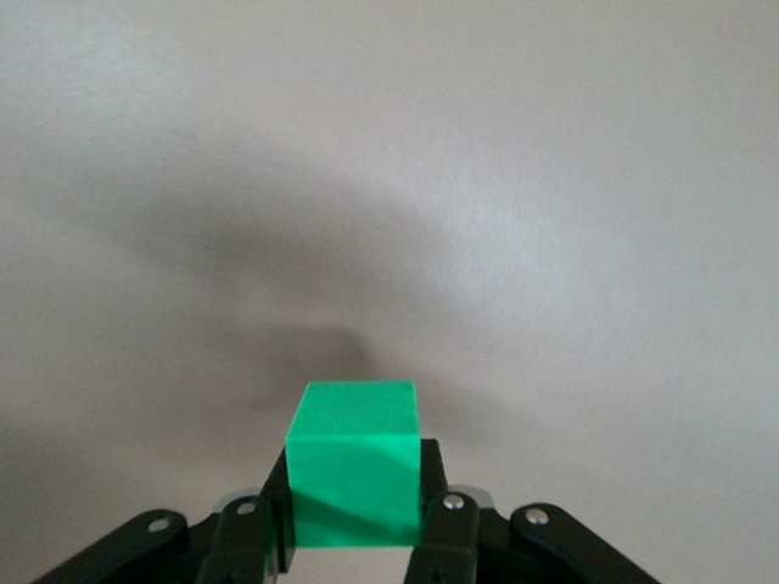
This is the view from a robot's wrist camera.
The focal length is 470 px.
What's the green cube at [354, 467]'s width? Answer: Something like 35 mm.
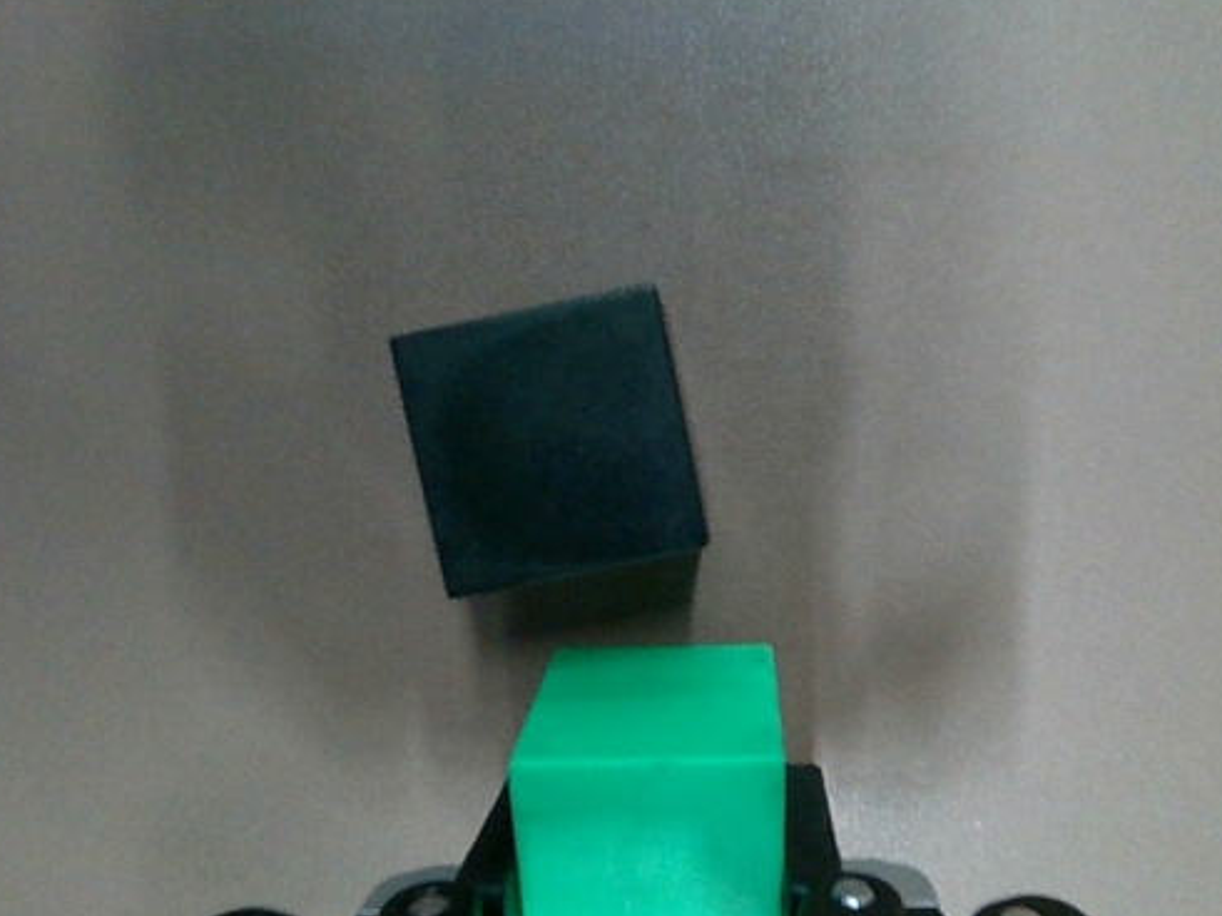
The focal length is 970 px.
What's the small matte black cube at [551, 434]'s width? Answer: Something like 35 mm.
